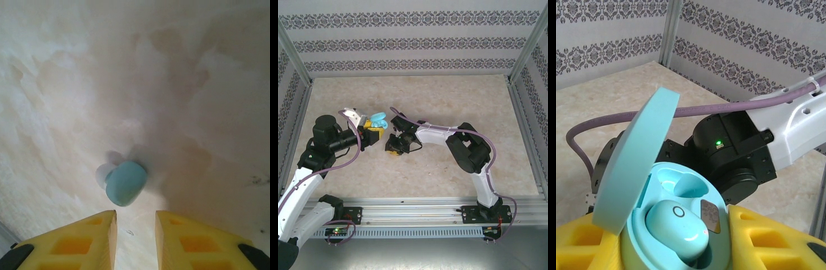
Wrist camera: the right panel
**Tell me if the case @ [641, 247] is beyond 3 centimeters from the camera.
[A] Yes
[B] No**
A

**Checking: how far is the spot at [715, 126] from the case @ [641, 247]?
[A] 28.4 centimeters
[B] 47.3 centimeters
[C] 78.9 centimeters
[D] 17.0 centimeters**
D

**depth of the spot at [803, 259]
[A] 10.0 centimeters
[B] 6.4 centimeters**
B

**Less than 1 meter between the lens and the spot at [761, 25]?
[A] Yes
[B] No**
A

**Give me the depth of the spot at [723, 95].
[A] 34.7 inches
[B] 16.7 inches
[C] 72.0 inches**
A

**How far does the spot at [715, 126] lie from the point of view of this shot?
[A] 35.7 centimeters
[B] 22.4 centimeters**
B

